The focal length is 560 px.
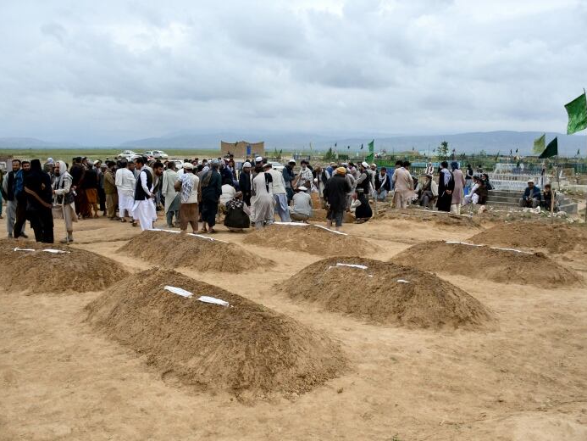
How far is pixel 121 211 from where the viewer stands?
1487 centimetres

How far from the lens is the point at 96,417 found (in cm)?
427

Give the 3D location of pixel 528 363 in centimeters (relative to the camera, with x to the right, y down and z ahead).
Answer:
(234, 142, 562)

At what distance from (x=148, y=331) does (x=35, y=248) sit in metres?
4.23

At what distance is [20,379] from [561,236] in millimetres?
10692

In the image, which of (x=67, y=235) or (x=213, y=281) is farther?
(x=67, y=235)

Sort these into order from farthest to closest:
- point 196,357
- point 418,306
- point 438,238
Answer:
point 438,238 → point 418,306 → point 196,357

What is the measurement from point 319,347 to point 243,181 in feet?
29.0

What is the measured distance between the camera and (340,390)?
4.81 meters

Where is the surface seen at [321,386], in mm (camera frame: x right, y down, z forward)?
(243, 1441, 4893)

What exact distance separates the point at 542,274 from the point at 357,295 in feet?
11.6

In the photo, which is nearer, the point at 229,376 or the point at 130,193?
the point at 229,376

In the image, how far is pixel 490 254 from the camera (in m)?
9.78

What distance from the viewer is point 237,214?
44.5 ft

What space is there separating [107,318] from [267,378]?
2514mm

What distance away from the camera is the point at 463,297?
710 centimetres

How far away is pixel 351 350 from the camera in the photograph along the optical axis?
579cm

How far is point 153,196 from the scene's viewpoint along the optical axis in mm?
13031

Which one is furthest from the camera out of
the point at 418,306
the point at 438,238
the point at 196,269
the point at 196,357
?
the point at 438,238

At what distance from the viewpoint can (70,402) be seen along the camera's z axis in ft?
14.8

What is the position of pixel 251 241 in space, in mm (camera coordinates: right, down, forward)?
(-928, 455, 12304)

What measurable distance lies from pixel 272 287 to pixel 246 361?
144 inches
